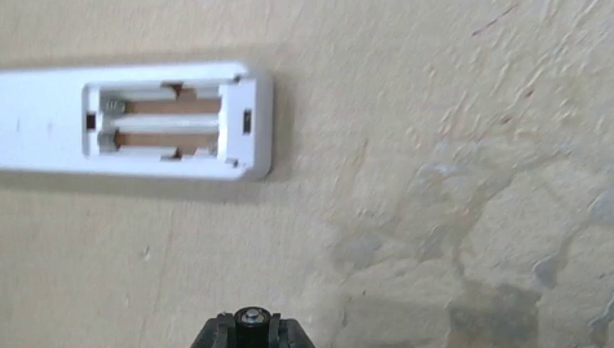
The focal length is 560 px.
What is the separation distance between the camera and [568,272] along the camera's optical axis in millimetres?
160

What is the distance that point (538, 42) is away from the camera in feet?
0.535

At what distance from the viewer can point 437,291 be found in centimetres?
17.1

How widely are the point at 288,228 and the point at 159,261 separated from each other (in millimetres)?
52

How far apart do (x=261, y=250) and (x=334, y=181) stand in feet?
0.112

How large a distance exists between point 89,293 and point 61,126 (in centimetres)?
6.7

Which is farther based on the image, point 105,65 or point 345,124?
point 105,65

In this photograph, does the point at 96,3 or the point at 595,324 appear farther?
the point at 96,3

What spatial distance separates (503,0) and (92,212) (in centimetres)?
15.7

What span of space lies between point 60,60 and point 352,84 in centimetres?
11.5

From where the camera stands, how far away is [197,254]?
19.6cm

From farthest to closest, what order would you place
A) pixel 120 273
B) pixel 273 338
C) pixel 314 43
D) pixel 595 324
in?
pixel 120 273
pixel 314 43
pixel 595 324
pixel 273 338

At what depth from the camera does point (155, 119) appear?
18.6 centimetres

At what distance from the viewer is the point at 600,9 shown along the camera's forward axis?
0.158 m

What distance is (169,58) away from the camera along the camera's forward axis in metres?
0.198

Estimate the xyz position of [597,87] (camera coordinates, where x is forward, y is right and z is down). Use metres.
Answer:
(0.159, 0.077, -0.023)

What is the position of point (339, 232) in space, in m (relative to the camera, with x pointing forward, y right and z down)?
(0.180, 0.010, 0.019)

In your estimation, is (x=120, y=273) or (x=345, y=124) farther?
(x=120, y=273)

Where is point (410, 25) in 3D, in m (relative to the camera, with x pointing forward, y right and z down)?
(0.173, 0.030, -0.043)

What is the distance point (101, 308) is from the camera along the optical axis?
0.686ft

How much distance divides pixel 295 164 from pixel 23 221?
0.392ft

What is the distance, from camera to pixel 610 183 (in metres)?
0.157

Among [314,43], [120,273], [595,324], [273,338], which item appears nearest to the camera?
[273,338]
